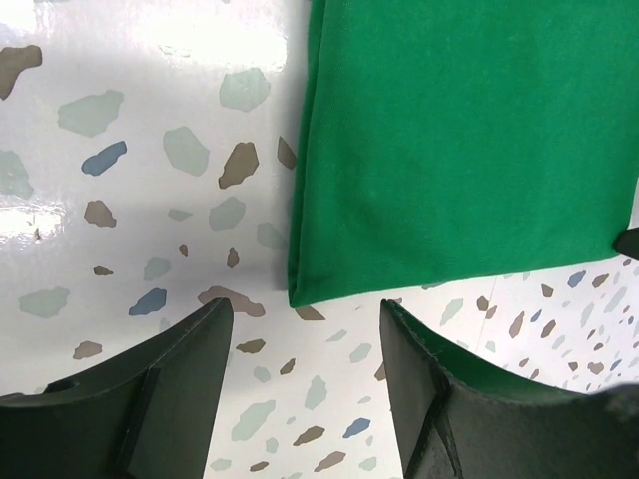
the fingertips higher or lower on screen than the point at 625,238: lower
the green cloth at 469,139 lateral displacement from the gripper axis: right 0.073 metres
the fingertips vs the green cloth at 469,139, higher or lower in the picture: lower
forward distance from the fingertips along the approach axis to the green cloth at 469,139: 0.070 metres
